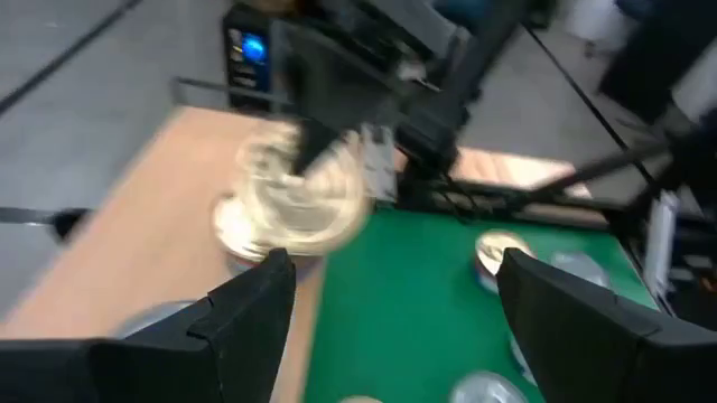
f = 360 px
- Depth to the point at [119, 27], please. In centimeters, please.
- 247.6 centimeters
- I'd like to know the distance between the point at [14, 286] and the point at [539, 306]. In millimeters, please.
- 1620 millimeters
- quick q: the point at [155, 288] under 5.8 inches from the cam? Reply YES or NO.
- NO
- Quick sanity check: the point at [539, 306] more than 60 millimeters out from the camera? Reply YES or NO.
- YES
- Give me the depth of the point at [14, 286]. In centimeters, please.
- 117.1 centimeters
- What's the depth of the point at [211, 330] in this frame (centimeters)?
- 6.1 centimeters
